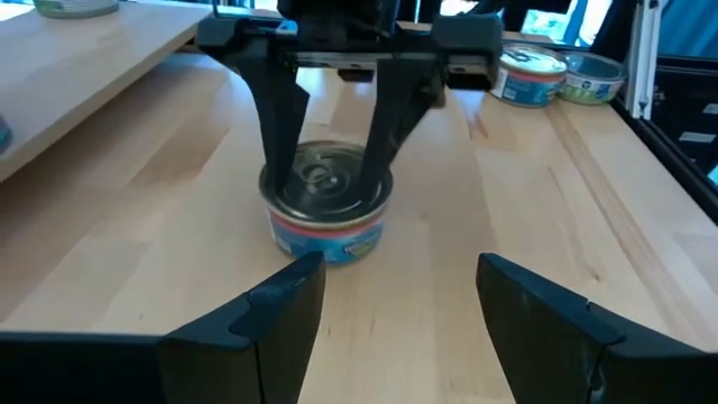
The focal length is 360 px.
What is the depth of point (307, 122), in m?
0.357
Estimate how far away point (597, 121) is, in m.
0.399
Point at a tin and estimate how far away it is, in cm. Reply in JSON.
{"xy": [325, 222], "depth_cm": 20.3}
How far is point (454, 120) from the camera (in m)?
0.379
